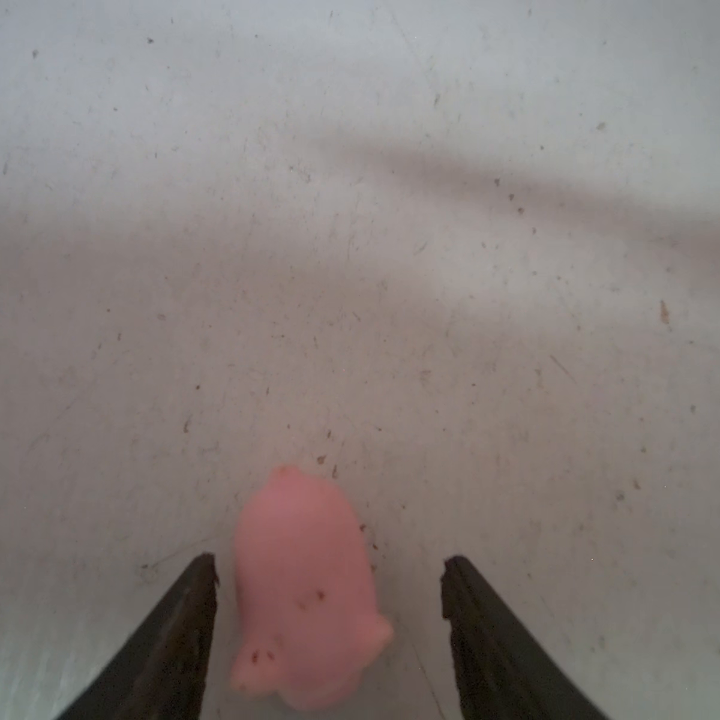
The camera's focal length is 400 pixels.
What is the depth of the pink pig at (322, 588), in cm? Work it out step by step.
True size ≈ 3.0 cm
Edges: (237, 587), (374, 590)
Apparent size = √((374 - 237)² + (590 - 587)²) = 137 px
Depth = focal length · true size / apparent size = 400 · 3.0 / 137 = 8.8 cm
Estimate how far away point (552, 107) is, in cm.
13.7
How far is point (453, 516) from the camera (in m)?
0.112
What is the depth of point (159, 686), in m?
0.066
